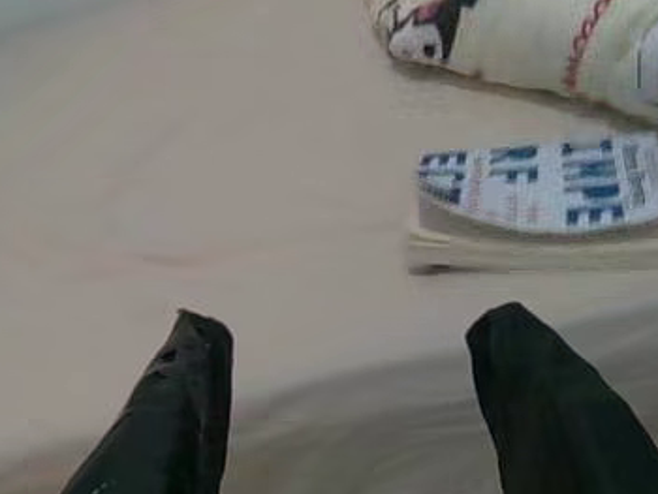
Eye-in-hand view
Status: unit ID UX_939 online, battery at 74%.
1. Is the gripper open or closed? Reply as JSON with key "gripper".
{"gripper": "open"}
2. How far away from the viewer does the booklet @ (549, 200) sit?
63.8 cm
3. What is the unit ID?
UX_939
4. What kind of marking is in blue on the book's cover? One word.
Lettering
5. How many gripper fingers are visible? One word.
Two
